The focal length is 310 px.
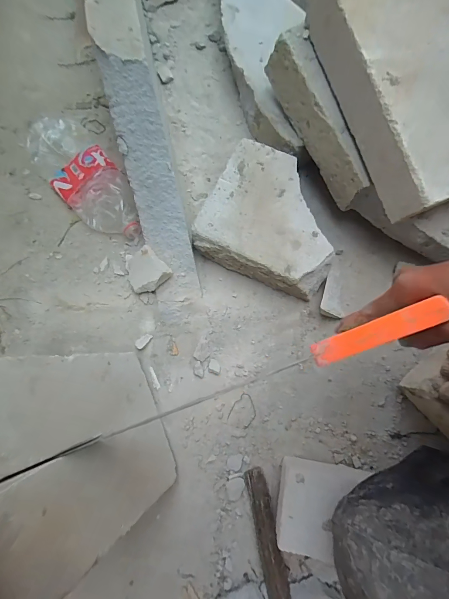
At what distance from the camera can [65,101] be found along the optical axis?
26.80 inches

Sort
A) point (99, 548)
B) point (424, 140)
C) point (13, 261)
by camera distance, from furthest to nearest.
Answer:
1. point (13, 261)
2. point (424, 140)
3. point (99, 548)

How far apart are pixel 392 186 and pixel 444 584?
40.8 cm

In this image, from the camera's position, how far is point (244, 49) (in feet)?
1.924

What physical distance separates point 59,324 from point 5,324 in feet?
0.314

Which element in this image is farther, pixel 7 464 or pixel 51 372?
pixel 51 372

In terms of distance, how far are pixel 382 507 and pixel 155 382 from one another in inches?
13.54

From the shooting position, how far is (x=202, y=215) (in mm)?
507

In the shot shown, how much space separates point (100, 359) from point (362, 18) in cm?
53.3

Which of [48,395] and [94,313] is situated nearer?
[48,395]

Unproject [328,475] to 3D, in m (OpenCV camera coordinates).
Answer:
(0.136, 0.230, 0.409)

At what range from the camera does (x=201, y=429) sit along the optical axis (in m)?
0.495

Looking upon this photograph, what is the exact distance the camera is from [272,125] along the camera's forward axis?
547 mm

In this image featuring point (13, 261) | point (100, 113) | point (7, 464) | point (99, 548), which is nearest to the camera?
point (7, 464)

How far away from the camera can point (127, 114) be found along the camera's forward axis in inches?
18.13

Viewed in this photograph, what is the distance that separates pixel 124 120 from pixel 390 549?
1.953 feet

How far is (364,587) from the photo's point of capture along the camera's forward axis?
26.9 cm

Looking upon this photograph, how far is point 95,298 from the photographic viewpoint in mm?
546

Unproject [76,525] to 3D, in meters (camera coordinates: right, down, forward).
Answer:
(-0.131, 0.201, 0.279)

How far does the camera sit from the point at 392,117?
0.378 meters

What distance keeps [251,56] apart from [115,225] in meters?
0.403

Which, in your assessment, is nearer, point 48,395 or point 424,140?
point 48,395

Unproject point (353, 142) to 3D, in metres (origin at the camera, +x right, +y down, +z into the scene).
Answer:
(0.185, -0.225, 0.448)
